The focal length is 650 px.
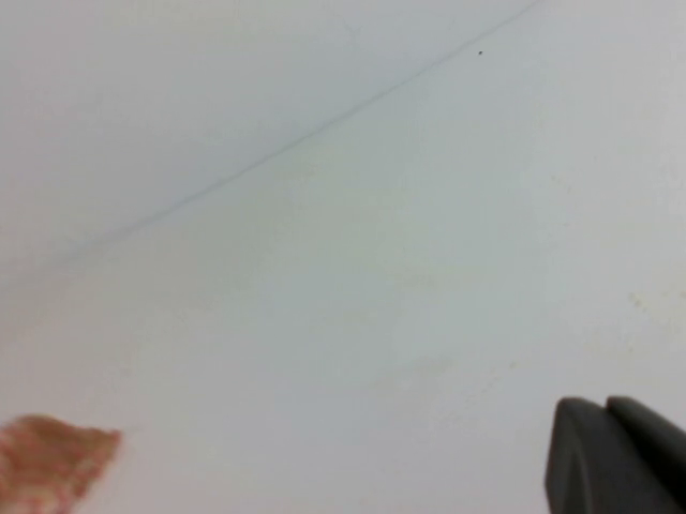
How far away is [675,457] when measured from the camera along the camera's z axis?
90 mm

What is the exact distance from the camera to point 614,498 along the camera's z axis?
0.263ft

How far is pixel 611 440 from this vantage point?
0.310 ft

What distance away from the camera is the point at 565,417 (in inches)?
4.24
